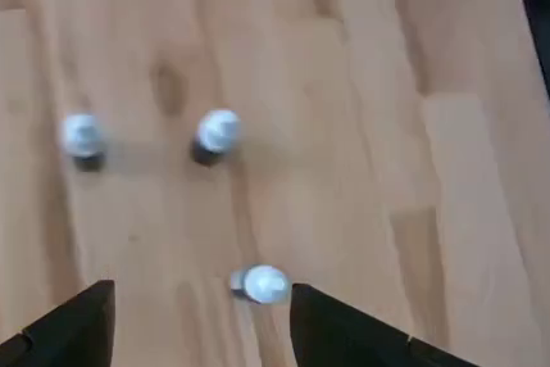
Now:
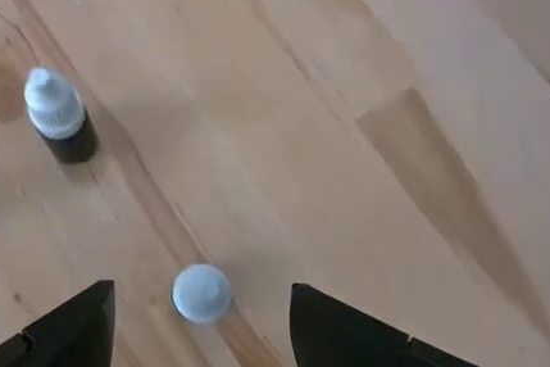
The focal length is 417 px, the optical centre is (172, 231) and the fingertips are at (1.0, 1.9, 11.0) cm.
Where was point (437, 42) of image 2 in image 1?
[463, 183]
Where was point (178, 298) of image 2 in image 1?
[251, 282]
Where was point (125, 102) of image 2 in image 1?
[249, 137]
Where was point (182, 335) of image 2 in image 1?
[229, 306]
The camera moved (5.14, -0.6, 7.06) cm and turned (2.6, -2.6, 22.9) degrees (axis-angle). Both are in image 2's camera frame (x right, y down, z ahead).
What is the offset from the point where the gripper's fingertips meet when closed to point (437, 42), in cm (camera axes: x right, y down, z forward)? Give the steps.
Same point in image 1: (463, 183)
Lens distortion: small
With the camera's turn undone = (463, 183) rotated by (-2.6, 2.6, -22.9) degrees = (449, 85)
Disparity in y = 85 - 42 = 43 px
Pixels from centre = 85 - 231 = -146 px
Depth = (focal length * move down - pixels from centre * move ahead) / disparity = (417 * (-0.6) - (-146) * 7.06) / 43 = (-250.2 - (-1030.76)) / 43 = 780.56 / 43 = 18.2 cm
Right of the camera: about 11.8 cm
Down from the camera: about -8.3 cm
From the fingertips = (right, down, depth) - fingertips = (11.8, -8.3, 18.2) - (1.0, 1.9, 11.0) = (10.8, -10.2, 7.2) cm
Between the fingers? no
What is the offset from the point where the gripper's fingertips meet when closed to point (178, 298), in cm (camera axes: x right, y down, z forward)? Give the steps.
Same point in image 1: (251, 282)
Lens distortion: small
With the camera's turn undone = (251, 282) rotated by (-2.6, 2.6, -22.9) degrees = (288, 262)
Disparity in x = 288 - 178 = 110 px
Pixels from centre = 288 - 172 = 116 px
Depth = (focal length * move right - pixels from centre * move ahead) / disparity = (417 * 5.14 - 116 * 7.06) / 110 = (2143.38 - 818.96) / 110 = 1324.42 / 110 = 12.0 cm
Right of the camera = (x - centre x) * depth / focal length = (178 - 172) * 12.0 / 417 = 0.2 cm
Down from the camera = (y - centre y) * depth / focal length = (298 - 231) * 12.0 / 417 = 1.9 cm
From the fingertips = (right, down, depth) - fingertips = (0.2, 1.9, 12.0) - (1.0, 1.9, 11.0) = (-0.8, 0.0, 1.0) cm
Between the fingers? maybe
